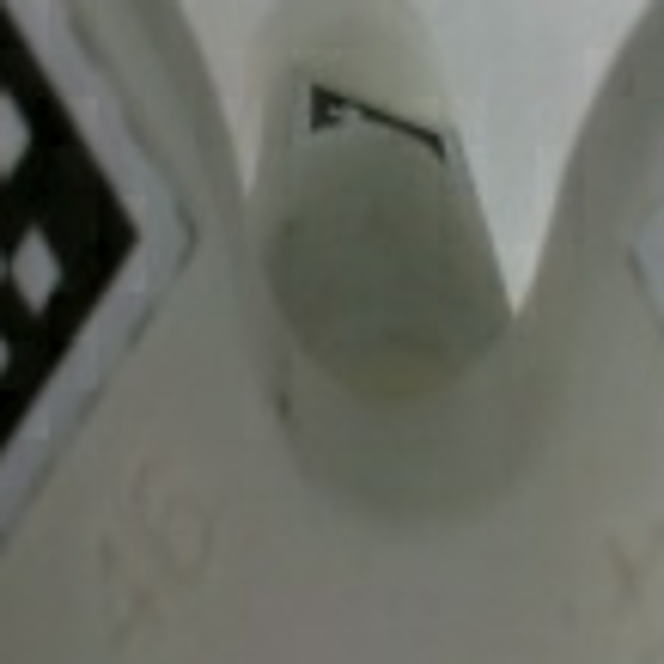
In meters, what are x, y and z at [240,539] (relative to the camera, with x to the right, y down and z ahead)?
(-0.006, 0.007, 0.062)

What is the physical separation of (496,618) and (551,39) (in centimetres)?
12.5

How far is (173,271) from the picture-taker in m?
0.057

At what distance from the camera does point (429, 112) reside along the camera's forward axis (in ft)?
0.510

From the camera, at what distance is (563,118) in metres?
0.180

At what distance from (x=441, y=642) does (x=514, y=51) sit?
124 mm

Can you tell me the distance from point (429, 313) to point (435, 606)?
3.5cm

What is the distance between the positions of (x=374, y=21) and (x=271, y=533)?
11.6 cm

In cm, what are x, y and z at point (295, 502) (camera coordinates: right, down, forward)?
(-0.2, 0.6, 6.1)

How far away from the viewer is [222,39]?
0.176m

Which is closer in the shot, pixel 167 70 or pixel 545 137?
pixel 167 70

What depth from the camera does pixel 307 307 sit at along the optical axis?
98 millimetres

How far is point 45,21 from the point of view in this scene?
5.3 cm

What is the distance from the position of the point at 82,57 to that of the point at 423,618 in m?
0.029

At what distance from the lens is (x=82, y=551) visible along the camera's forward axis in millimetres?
62

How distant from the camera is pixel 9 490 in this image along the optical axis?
61 millimetres

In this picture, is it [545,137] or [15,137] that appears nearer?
[15,137]

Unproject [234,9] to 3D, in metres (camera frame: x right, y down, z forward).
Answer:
(-0.018, -0.033, 0.175)

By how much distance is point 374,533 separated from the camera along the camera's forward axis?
0.061 metres

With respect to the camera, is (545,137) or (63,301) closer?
(63,301)
